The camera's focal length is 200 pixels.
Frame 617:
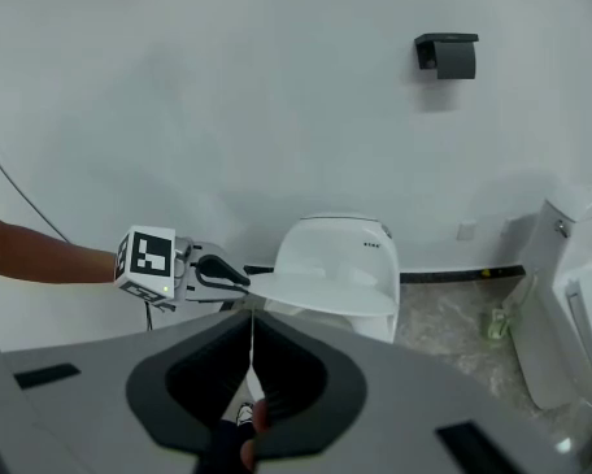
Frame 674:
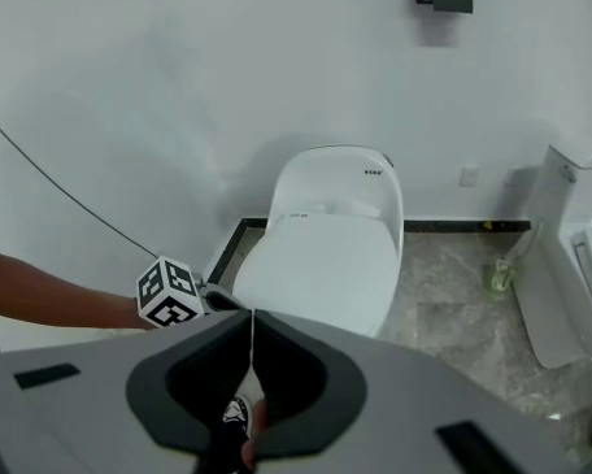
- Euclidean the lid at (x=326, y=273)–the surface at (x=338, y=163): 0.31 m
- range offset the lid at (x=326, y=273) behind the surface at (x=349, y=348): 0.43 m
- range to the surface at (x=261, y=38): 0.48 m
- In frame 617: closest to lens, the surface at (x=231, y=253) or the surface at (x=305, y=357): the surface at (x=305, y=357)
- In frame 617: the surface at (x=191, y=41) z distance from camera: 0.47 m
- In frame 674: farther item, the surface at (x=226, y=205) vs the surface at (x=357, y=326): the surface at (x=226, y=205)
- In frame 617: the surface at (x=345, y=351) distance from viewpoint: 0.07 m
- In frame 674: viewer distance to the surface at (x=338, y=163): 0.56 m
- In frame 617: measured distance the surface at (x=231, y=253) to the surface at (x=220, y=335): 1.22 m
